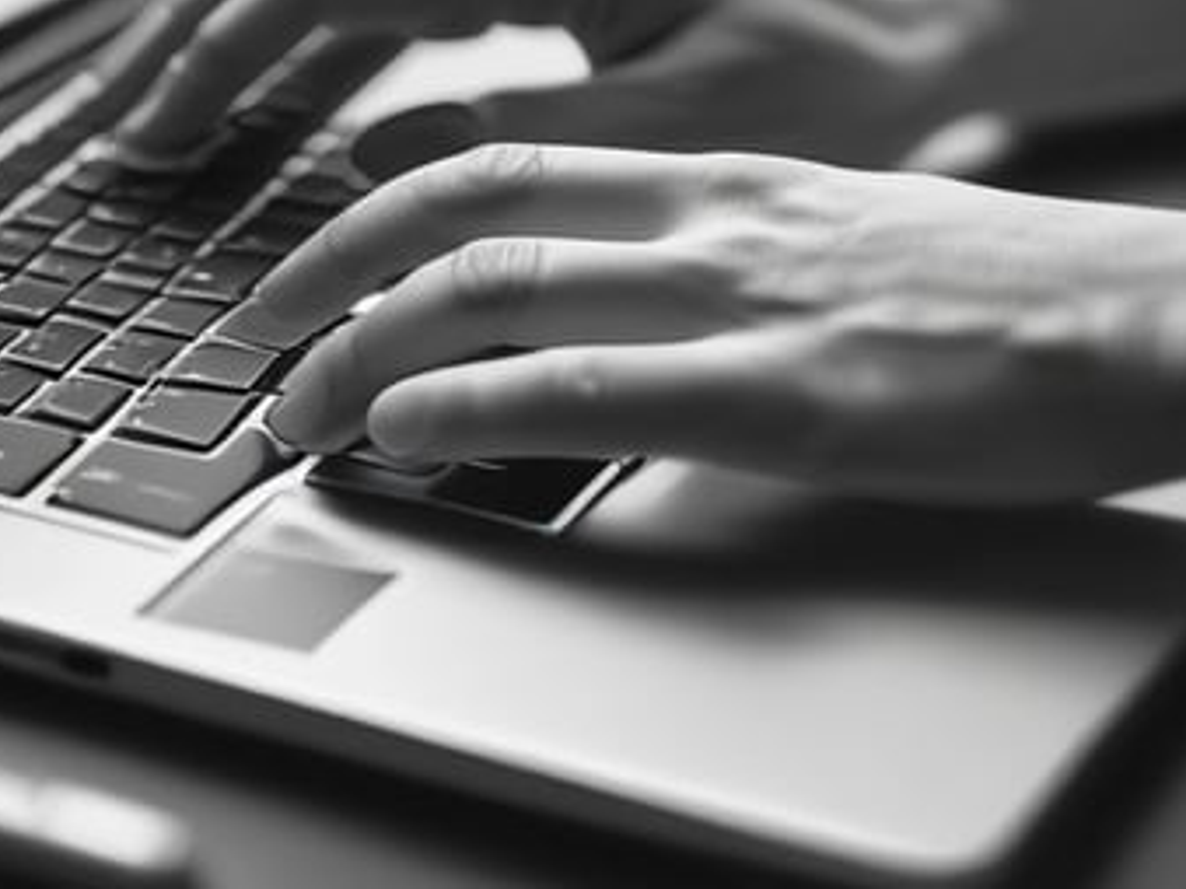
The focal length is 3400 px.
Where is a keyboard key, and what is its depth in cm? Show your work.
Pixel: (169, 481)
Endpoints: (54, 498), (288, 467)
Size in pixels = sqrt((288 - 54)**2 + (498 - 467)**2) = 236 px
Physical size ~ 3.0 cm
Depth = focal length * physical size / size in pixels = 3400 * 3.0 / 236 = 43.2 cm
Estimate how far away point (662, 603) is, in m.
0.418
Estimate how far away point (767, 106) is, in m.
0.546
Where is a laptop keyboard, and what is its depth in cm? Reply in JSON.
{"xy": [54, 323], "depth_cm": 47.6}
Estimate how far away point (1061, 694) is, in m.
0.402
